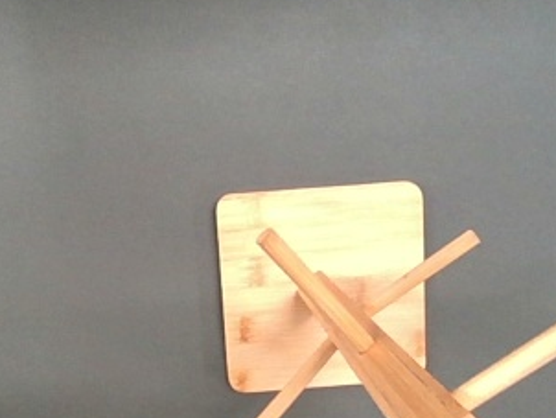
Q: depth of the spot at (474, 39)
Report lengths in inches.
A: approximately 22.9 inches
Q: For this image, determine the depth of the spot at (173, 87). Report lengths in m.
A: approximately 0.559 meters
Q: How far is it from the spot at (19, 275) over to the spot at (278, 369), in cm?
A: approximately 22.2 centimeters
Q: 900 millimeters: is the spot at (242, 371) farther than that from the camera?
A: no
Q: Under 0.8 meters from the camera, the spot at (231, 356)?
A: yes
